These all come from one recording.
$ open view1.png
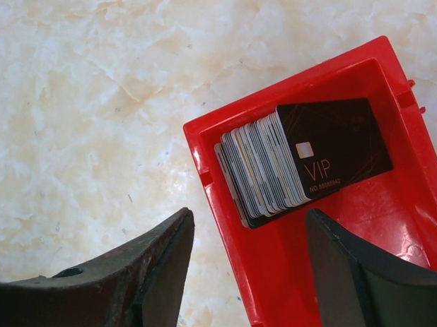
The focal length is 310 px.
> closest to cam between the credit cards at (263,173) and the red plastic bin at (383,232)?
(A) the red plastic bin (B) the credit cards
B
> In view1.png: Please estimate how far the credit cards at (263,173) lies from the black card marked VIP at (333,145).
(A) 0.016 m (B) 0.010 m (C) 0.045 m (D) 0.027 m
C
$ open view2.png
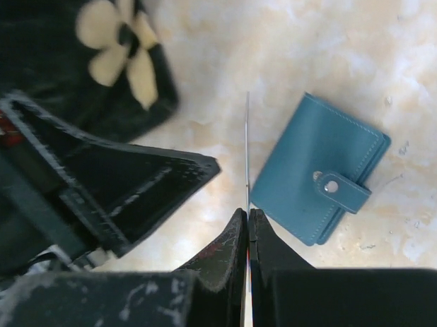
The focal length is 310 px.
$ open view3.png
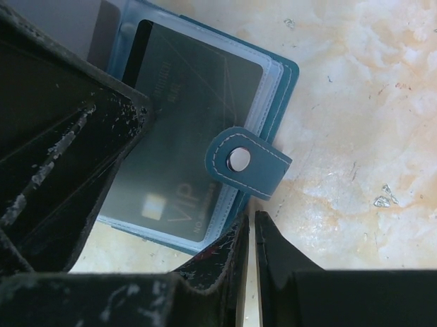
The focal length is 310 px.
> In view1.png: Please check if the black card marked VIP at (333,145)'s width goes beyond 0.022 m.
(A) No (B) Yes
B
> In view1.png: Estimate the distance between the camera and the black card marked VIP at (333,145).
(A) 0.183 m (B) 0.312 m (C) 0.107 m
A
